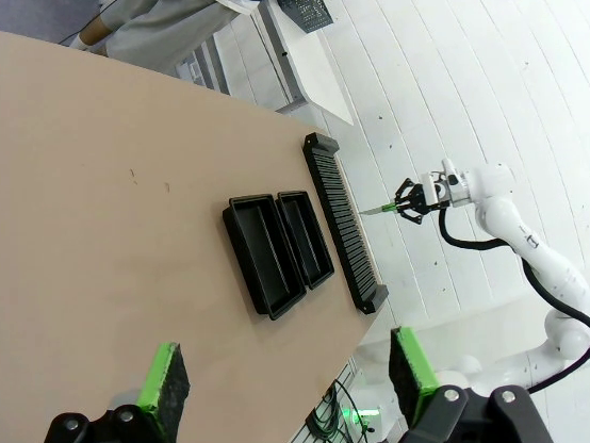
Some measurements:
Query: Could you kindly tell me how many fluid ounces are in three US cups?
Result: There are 24 US fluid ounces in three US cups.
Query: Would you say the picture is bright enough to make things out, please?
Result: Yes, the scene is brightly lit and the main objects are easy to make out.
Query: Checking: how far is the spot located at x=344, y=225 from my camera right now?
Result: 3.3 ft
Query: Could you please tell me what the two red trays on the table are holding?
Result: The trays are black, and they look empty.
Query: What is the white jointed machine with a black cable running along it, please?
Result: A robot arm
